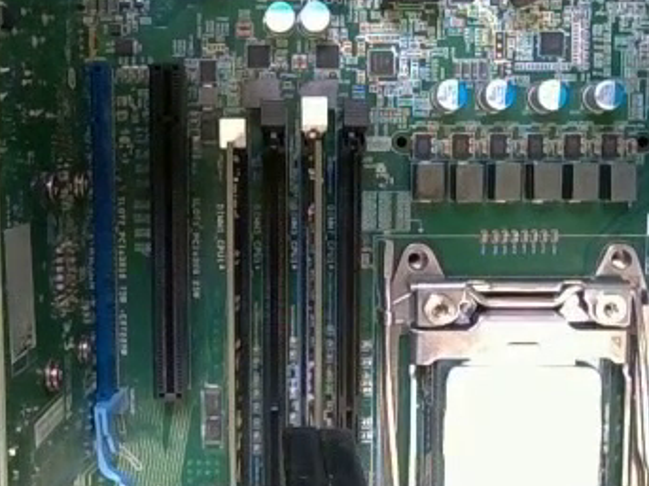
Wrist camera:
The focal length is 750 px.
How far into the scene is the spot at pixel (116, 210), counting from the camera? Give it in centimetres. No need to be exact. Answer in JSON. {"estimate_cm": 20}
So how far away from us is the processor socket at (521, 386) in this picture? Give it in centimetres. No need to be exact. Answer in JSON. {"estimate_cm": 21}
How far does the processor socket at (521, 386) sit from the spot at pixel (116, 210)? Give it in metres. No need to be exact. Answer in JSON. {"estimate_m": 0.12}
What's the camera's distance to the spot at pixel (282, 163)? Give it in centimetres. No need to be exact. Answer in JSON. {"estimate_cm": 20}
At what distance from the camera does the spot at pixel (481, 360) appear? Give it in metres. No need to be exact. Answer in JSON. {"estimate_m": 0.21}
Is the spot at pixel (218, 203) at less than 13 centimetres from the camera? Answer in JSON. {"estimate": false}
